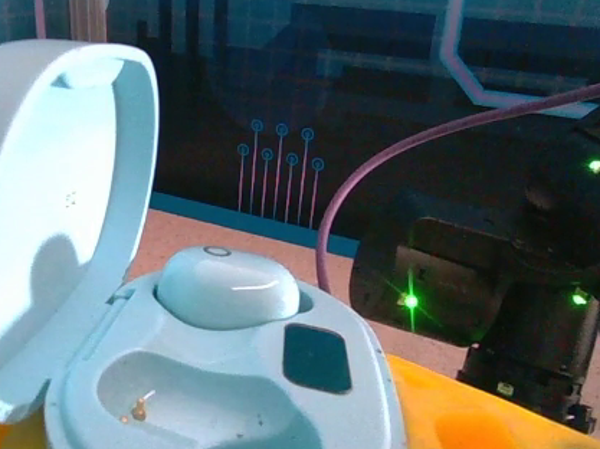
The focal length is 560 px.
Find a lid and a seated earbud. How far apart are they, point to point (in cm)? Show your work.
Lid: at (26, 100), depth ≈ 6.3 cm
Seated earbud: at (212, 287), depth ≈ 8.6 cm
Difference across the image ≈ 3.3 cm
Depth difference = 8.6 - 6.3 = 2.3 cm
Straight-line distance = sqrt(difference across the image^2 + depth difference^2) = sqrt(3.3^2 + 2.3^2) = 4.0 cm
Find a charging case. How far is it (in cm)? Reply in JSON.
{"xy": [180, 423], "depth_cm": 7.0}
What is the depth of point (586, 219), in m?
0.252
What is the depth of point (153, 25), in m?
0.797
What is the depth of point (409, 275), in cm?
27.1
